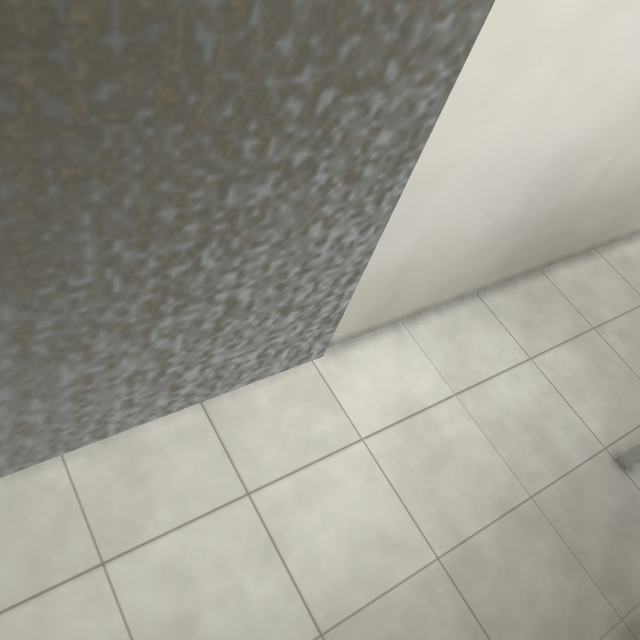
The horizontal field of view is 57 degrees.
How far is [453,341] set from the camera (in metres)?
1.64

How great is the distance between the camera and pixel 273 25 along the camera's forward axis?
8.40 inches

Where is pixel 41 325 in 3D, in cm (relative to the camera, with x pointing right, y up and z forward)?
(-12.9, -0.3, 27.5)

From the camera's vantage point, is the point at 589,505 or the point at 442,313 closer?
the point at 589,505

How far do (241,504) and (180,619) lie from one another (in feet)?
0.78

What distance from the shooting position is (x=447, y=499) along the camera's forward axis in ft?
4.40

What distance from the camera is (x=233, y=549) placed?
1154 millimetres

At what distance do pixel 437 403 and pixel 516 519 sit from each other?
320 mm

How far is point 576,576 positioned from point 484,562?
221 mm

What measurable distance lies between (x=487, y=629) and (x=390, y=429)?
0.46 metres

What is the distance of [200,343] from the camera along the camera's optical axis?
36.4 cm

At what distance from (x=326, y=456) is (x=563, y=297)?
100.2cm

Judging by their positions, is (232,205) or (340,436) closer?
(232,205)

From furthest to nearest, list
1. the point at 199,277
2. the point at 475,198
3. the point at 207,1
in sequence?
1. the point at 475,198
2. the point at 199,277
3. the point at 207,1

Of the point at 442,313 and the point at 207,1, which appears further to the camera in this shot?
the point at 442,313

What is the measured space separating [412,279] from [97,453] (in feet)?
2.65

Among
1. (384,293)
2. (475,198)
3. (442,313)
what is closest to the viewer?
(475,198)

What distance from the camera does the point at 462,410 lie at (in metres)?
1.50

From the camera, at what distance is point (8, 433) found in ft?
1.09

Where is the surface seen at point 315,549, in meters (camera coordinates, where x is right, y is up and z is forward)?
(-0.009, -0.462, 1.196)

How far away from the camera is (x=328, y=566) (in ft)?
3.88

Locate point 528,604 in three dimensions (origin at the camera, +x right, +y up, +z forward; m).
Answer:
(0.436, -0.595, 1.243)

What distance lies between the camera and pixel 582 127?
50.67 inches
